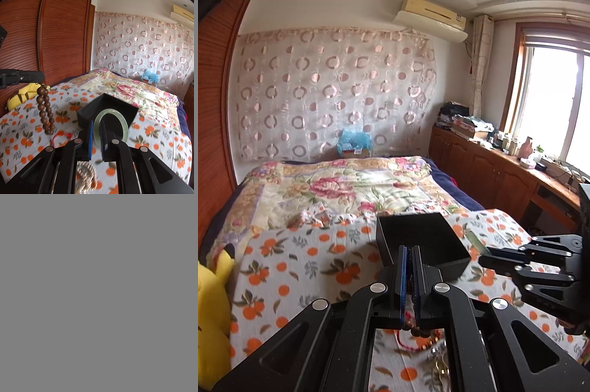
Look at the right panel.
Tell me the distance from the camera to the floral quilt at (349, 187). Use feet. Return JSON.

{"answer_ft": 3.6}

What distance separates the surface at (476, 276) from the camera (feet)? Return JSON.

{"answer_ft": 1.0}

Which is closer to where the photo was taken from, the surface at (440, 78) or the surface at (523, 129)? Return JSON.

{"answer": "surface at (523, 129)"}

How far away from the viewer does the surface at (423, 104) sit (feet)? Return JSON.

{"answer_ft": 6.6}

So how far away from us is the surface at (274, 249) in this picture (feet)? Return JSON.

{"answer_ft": 1.0}

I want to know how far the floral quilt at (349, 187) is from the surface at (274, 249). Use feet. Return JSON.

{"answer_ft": 2.7}

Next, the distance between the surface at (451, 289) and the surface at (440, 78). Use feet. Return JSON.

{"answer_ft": 8.0}

